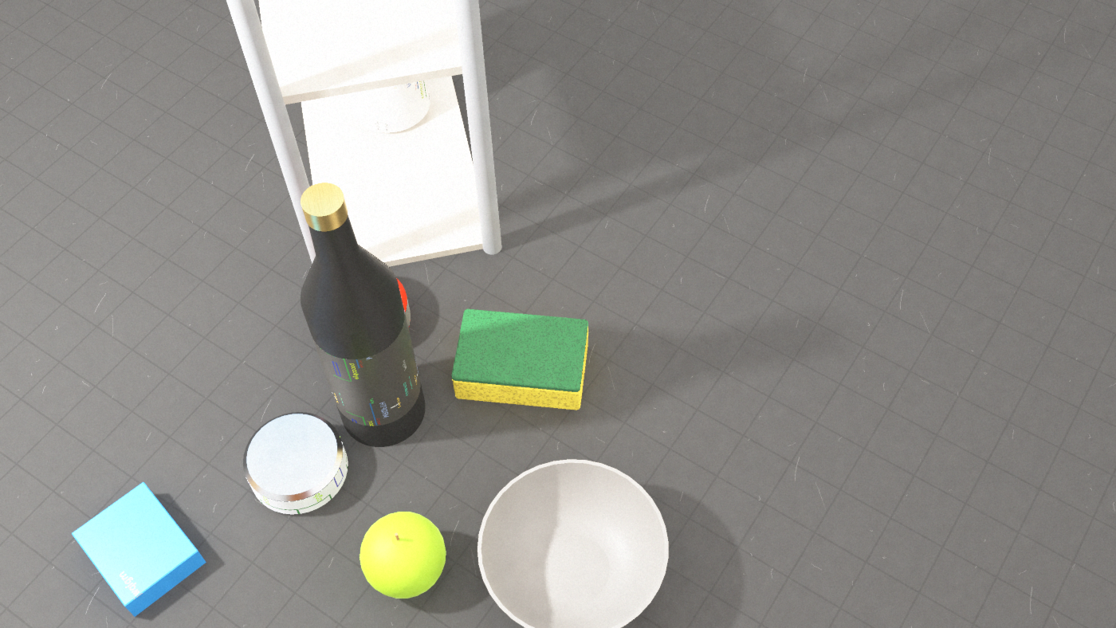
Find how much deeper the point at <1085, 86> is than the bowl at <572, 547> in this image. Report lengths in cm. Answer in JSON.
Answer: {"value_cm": 28}
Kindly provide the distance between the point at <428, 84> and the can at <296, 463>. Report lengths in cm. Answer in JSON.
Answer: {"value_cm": 47}
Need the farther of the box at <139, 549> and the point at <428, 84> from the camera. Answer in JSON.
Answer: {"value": "point at <428, 84>"}
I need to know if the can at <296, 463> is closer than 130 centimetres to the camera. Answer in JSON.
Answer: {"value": true}
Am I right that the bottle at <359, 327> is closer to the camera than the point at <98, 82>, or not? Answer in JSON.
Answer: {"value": true}
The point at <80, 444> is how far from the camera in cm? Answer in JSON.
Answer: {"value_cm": 105}
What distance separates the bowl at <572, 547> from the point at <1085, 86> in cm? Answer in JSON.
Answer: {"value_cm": 77}
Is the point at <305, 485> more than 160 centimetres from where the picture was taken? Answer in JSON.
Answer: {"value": false}
